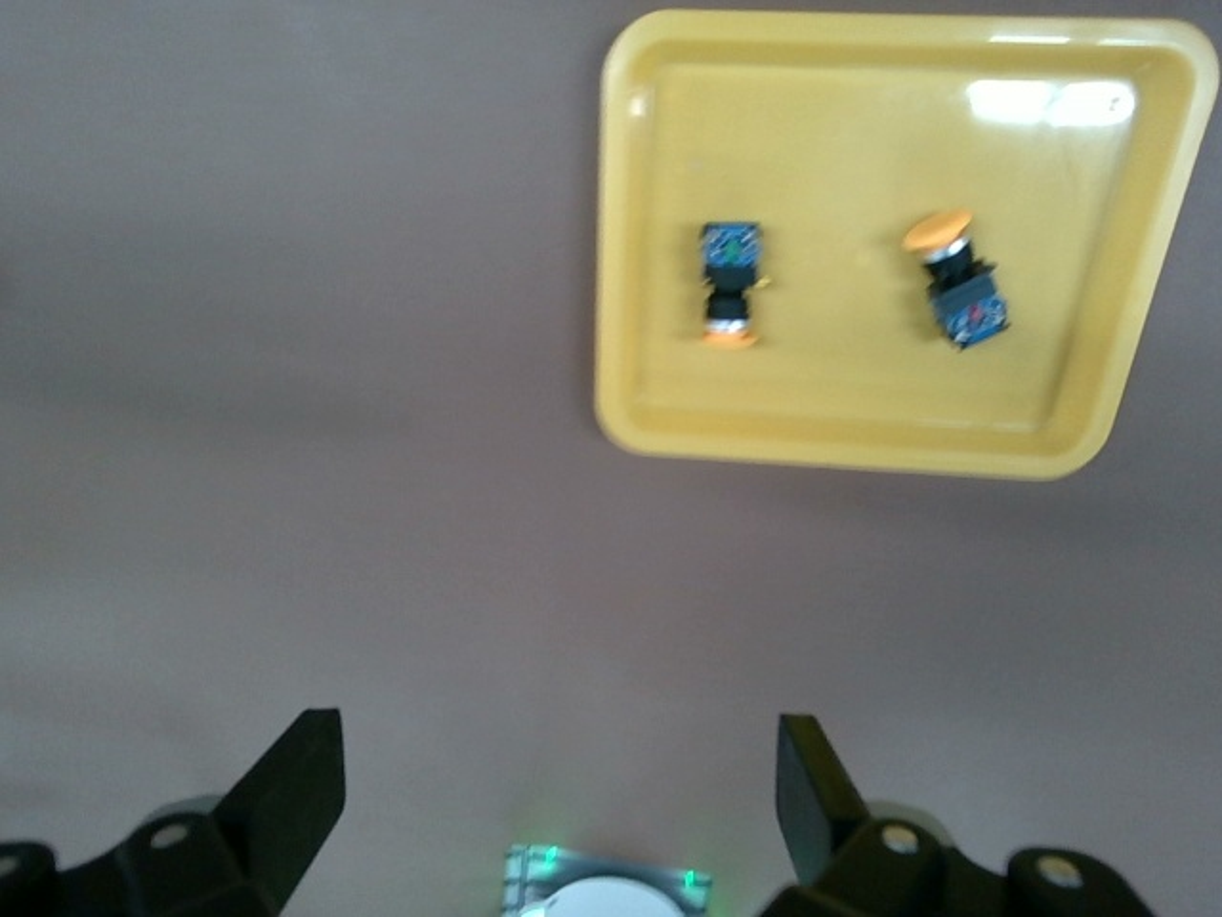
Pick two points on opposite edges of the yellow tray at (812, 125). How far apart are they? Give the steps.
Real span ≈ 33.5 cm
Opposite edges: (601, 238), (1164, 250)
Apparent span = sqrt((1164 - 601)^2 + (250 - 238)^2) = 563 px
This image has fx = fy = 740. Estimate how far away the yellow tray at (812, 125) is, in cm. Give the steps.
Depth = focal length * real span / apparent span = 740 * 33.5 / 563 = 44.0 cm
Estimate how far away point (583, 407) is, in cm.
52.6
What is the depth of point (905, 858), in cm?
10.0
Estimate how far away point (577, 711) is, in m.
0.627
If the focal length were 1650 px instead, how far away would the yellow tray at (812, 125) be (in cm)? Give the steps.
Depth = focal length * real span / apparent span = 1650 * 33.5 / 563 = 98.2 cm
